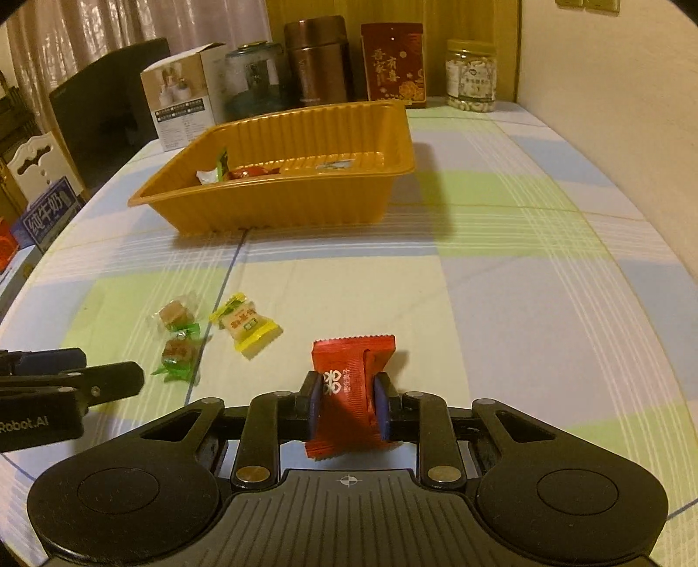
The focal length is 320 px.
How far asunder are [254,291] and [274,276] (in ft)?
0.065

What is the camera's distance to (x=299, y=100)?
50.6 cm

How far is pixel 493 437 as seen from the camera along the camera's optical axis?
0.223 ft

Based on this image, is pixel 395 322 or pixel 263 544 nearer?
pixel 263 544

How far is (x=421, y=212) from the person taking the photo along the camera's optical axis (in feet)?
0.957

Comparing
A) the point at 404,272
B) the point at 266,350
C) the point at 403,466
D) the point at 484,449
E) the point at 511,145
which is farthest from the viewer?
the point at 511,145

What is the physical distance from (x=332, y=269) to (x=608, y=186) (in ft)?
1.263

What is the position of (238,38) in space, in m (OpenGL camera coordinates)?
(-0.490, 1.172, -1.036)

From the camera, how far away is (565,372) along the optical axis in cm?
17.0

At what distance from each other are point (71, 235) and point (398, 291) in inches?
19.69

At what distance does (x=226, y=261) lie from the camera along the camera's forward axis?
27.6cm

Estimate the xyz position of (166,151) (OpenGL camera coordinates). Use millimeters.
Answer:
(-363, 300, -529)

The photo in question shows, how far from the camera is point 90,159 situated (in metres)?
0.687

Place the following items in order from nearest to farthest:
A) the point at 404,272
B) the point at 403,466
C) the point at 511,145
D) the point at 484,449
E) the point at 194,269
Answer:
the point at 484,449 < the point at 403,466 < the point at 404,272 < the point at 194,269 < the point at 511,145

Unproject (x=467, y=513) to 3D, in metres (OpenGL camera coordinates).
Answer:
(0.021, -0.037, -0.045)

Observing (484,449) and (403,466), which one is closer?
(484,449)

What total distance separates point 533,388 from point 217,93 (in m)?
0.628

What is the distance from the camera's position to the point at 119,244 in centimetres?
32.4

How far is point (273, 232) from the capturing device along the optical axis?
29.3 centimetres

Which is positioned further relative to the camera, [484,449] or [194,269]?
[194,269]

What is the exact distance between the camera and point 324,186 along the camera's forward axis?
243 mm

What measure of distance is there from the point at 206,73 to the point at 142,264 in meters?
0.383

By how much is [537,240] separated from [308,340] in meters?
0.213
